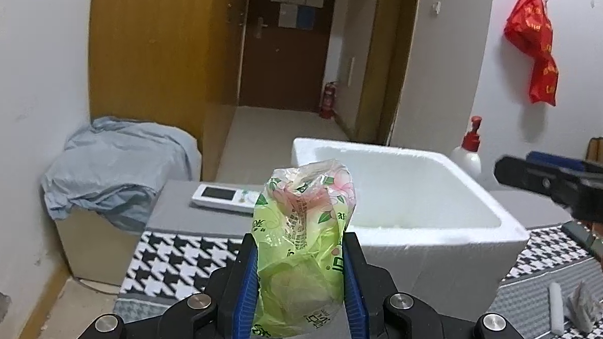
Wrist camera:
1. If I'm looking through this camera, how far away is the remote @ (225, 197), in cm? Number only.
47.6
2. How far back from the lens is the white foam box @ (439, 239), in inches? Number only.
7.1
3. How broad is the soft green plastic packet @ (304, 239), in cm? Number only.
3.2
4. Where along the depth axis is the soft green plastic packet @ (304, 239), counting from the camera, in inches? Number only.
4.4
